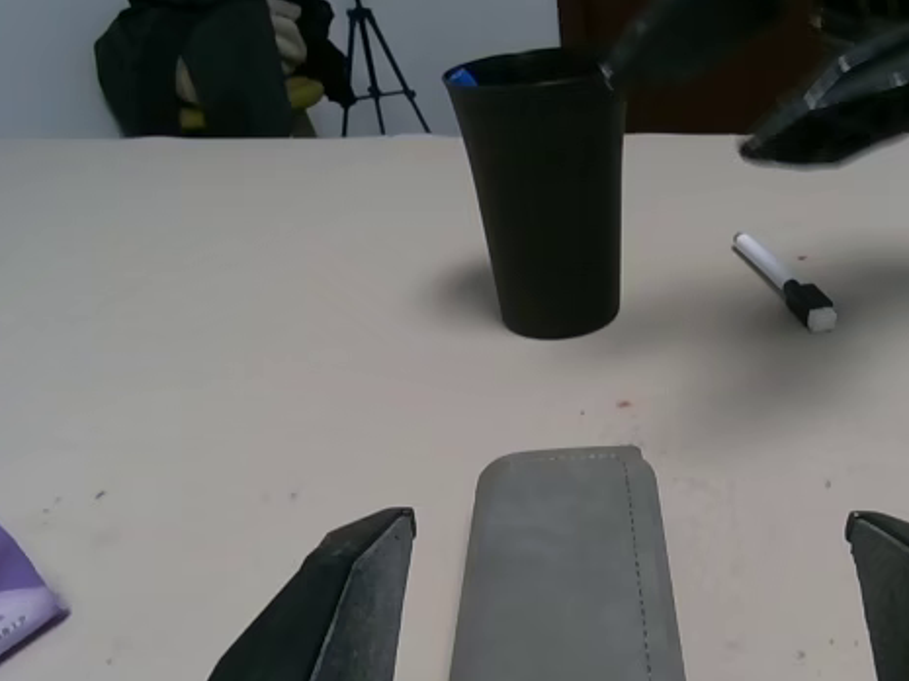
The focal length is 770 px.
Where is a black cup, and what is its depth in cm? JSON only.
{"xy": [542, 122], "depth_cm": 30.1}
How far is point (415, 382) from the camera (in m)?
0.346
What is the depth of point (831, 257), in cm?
41.4
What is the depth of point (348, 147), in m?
0.711
